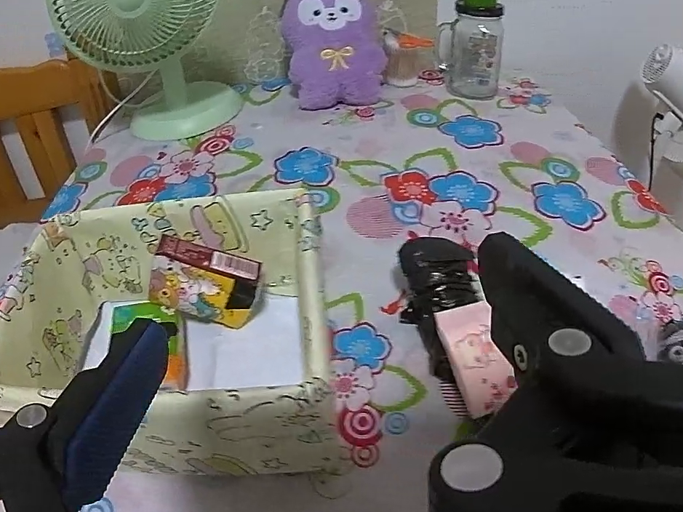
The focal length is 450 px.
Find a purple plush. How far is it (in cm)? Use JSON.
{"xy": [333, 38], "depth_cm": 59.4}
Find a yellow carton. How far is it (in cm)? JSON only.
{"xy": [205, 297], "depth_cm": 29.0}
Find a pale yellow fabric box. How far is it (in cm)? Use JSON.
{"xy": [225, 433], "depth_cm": 18.5}
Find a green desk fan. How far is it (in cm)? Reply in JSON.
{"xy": [137, 10], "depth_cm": 43.6}
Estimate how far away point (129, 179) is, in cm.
50.5
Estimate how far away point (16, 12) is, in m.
0.593
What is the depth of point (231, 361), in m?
0.289
